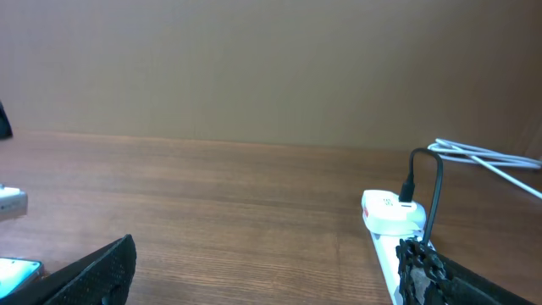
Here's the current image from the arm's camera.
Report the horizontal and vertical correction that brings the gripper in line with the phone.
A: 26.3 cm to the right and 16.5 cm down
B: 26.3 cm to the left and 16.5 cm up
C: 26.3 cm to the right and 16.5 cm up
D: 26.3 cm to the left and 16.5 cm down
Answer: D
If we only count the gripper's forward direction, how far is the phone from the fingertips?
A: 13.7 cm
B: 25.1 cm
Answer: A
